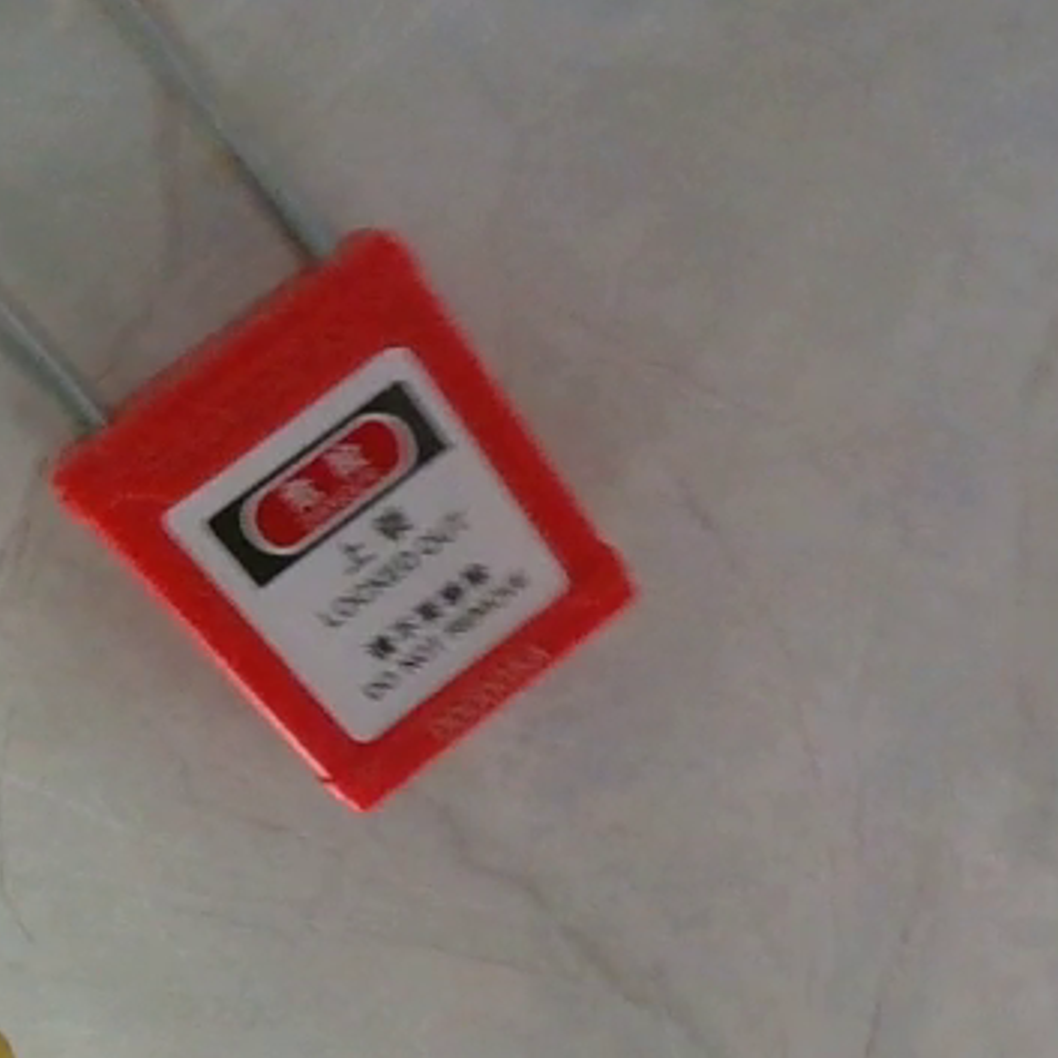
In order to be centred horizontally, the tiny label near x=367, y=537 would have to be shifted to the right.
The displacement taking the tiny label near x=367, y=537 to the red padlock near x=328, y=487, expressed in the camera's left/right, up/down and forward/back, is 0.3 centimetres left, 0.5 centimetres up and 0.3 centimetres back.
